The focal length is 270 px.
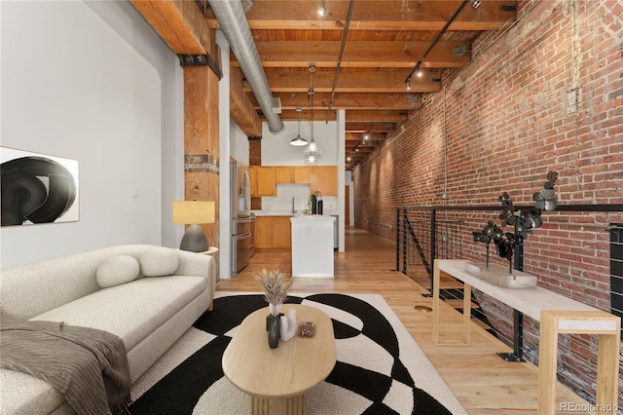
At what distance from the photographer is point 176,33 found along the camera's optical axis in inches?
125

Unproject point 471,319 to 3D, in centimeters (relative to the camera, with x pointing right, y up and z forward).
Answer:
(194, -135, 322)

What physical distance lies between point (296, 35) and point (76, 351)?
15.7 ft

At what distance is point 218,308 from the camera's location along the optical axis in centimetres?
307

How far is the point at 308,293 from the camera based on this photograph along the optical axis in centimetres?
359

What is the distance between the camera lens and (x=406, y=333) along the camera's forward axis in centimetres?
251

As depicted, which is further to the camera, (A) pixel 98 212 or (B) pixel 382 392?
(A) pixel 98 212

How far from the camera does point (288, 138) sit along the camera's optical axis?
7688mm

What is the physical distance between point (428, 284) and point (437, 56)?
12.8ft

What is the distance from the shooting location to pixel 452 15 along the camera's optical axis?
142 inches

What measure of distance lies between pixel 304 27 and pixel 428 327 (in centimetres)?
403

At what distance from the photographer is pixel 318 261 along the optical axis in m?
4.46

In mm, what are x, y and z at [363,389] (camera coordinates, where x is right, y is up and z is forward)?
(337, -1175, 1727)

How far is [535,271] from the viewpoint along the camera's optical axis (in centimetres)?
307

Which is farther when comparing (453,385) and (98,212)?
(98,212)

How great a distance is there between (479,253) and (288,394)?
394 centimetres

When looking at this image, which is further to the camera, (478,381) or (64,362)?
(478,381)

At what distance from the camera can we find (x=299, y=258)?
176 inches

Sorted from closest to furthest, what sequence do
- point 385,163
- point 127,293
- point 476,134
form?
point 127,293
point 476,134
point 385,163

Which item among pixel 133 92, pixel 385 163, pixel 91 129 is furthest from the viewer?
pixel 385 163

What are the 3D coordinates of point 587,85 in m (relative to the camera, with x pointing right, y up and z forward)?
(2.60, 1.15, 2.52)

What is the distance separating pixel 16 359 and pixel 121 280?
3.89ft

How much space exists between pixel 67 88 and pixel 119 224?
132cm
